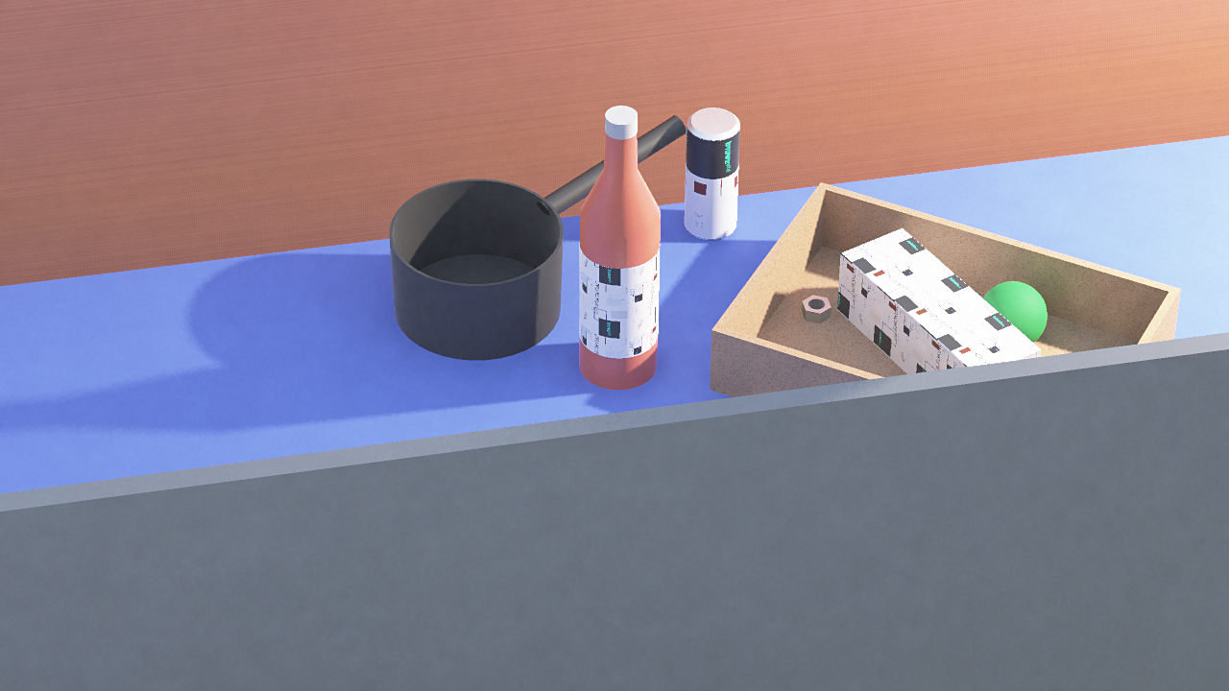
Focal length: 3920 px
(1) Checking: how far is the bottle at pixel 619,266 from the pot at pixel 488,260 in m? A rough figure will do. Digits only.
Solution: 0.3
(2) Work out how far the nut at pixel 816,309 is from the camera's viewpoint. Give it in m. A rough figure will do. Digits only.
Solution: 3.9
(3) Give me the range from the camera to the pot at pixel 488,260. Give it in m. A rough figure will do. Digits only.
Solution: 3.9
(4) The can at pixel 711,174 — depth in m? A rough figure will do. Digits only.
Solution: 3.9
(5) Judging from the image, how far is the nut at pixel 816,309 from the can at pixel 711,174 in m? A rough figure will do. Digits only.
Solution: 0.2
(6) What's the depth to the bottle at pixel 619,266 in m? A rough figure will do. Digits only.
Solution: 3.7
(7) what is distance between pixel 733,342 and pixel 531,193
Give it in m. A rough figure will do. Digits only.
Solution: 0.3
